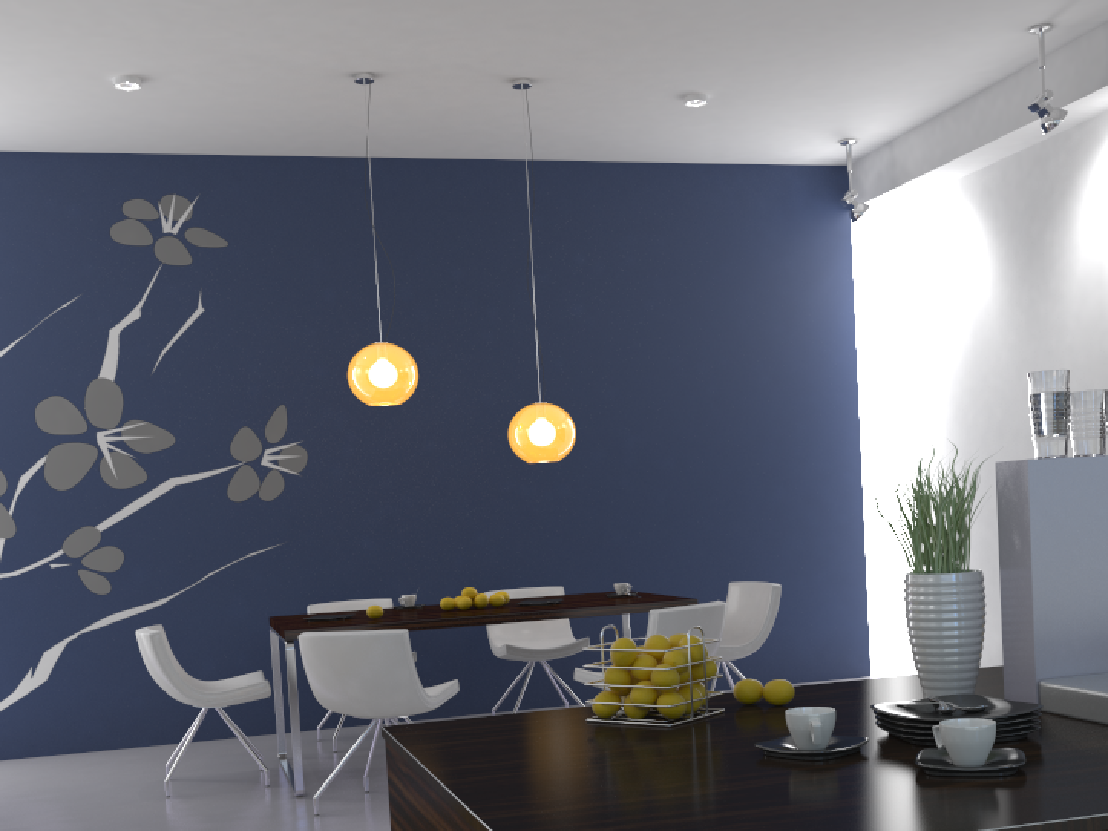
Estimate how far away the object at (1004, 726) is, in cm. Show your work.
Edges: (883, 729), (1040, 723)
True size: about 25.8 cm
Size in pixels = sqrt((1040 - 883)^2 + (729 - 723)^2) = 157 px
Focal length: about 1360 px
Depth = focal length * true size / size in pixels = 1360 * 25.8 / 157 = 223.5 cm
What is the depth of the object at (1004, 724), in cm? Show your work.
Edges: (883, 730), (1040, 722)
True size: about 25.8 cm
Size in pixels = sqrt((1040 - 883)^2 + (730 - 722)^2) = 157 px
Depth = focal length * true size / size in pixels = 1360 * 25.8 / 157 = 223.5 cm
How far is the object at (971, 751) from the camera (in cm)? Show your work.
Edges: (917, 757), (1025, 757)
True size: about 15.6 cm
Size in pixels = 1025 - 917 = 108 px
Depth = focal length * true size / size in pixels = 1360 * 15.6 / 108 = 196.4 cm
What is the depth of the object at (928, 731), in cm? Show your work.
Edges: (883, 730), (1039, 725)
True size: about 25.6 cm
Size in pixels = sqrt((1039 - 883)^2 + (730 - 725)^2) = 156 px
Depth = focal length * true size / size in pixels = 1360 * 25.6 / 156 = 223.2 cm
